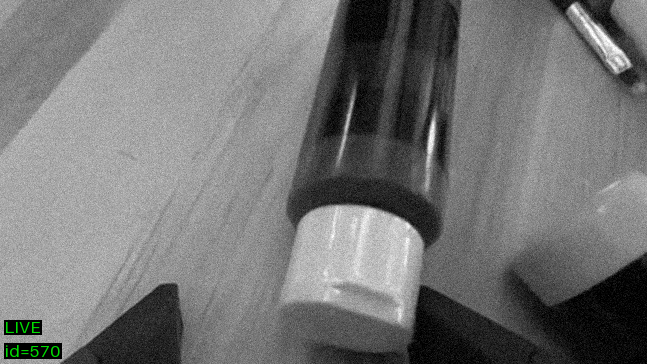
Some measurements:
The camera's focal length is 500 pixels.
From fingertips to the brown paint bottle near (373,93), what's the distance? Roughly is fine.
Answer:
5 centimeters
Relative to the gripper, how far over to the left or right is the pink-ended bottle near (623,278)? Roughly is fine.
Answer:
6 centimeters right
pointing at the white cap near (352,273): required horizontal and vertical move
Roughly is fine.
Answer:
1 centimeter right; 2 centimeters up
